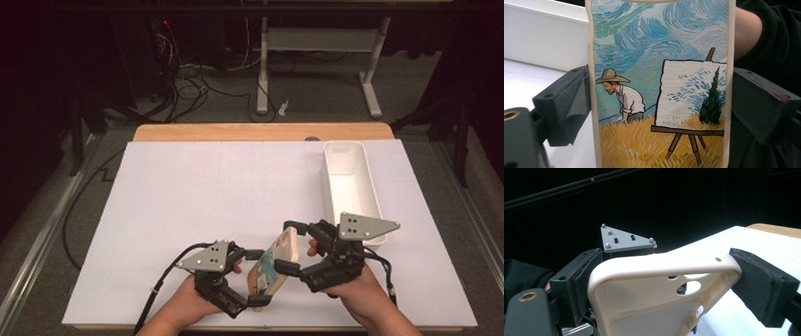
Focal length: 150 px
(1) Using depth, how far is the point at [701, 149] from the case at [661, 87], in centimeters? No need to be exact.
Solution: 4 centimetres
(2) Are the camera and the case at [661, 87] separated by more than 13 centimetres? Yes or no?
Solution: No
(3) Can you measure the point at [685, 85] to the point at [649, 155], in centimeters? No need to be exact.
Solution: 4 centimetres
(4) Range to the point at [598, 37], in centimeters? No need to be exact.
Solution: 8 centimetres
(5) please estimate depth for the point at [701, 149]
Measure in centimeters. No need to be exact.
Solution: 8 centimetres
(6) How far does the camera sit from the point at [699, 37], in centimeters? No need to be exact.
Solution: 8 centimetres
(7) What's the depth of the point at [659, 155] in this frame, in centimeters? No need to be exact.
Solution: 8 centimetres
(8) From the viewpoint of this shot, is the point at [685, 85] under 3 centimetres away? Yes or no?
Solution: No
